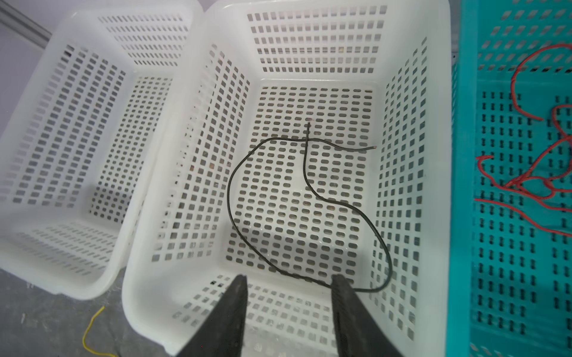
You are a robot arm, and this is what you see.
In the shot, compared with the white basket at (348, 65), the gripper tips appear lower.
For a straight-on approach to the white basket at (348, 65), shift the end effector 3 inches to the right and 3 inches up.
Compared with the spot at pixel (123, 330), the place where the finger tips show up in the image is higher.
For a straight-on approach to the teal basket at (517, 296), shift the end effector 9 inches to the right and 4 inches down.
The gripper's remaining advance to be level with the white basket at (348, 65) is 10 inches.
